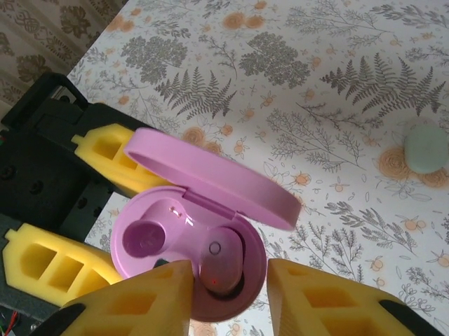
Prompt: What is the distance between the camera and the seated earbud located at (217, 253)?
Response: About 91 mm

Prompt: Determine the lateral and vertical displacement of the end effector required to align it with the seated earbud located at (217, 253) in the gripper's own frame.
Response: 4 mm left, 8 mm up

